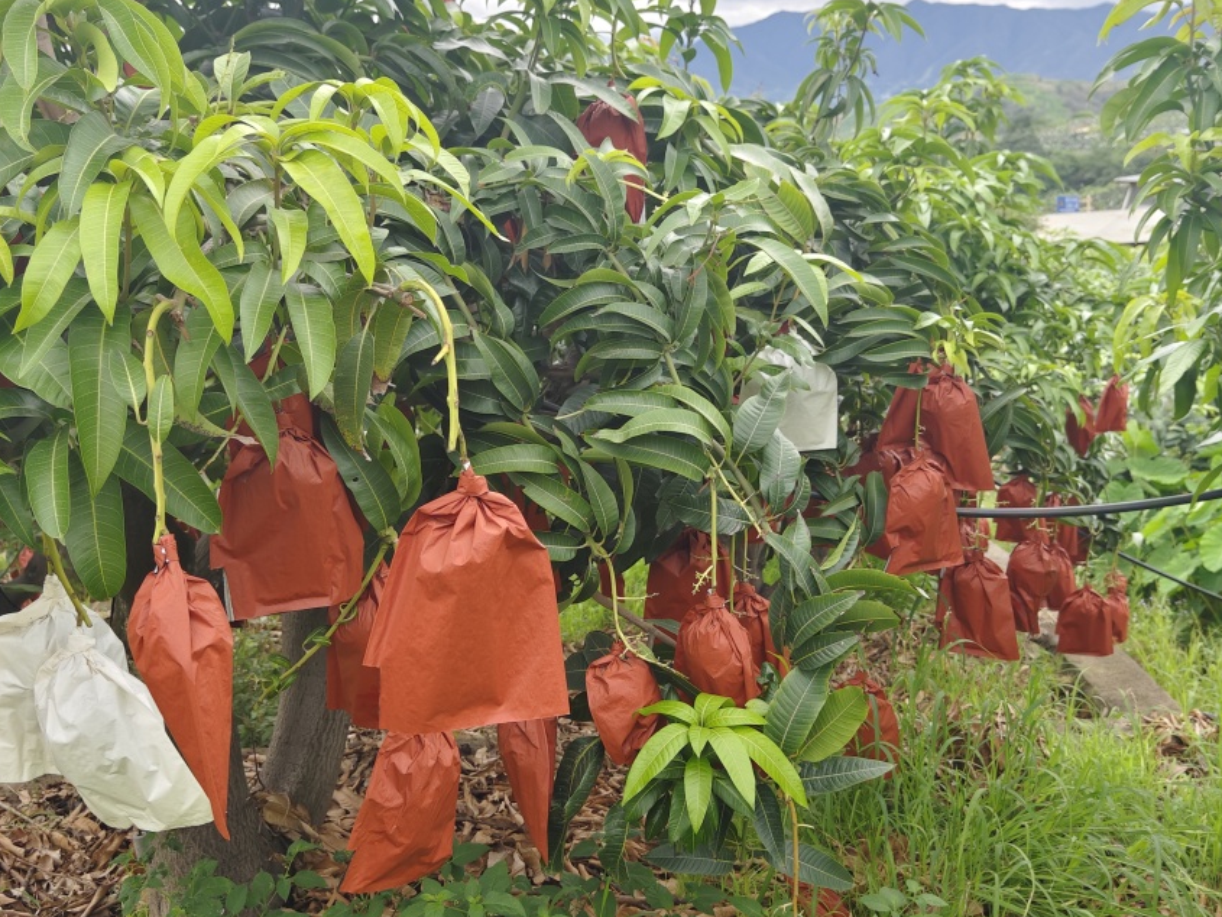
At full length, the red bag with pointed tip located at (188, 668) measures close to 0.27 m.
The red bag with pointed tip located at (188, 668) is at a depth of 1.18 m.
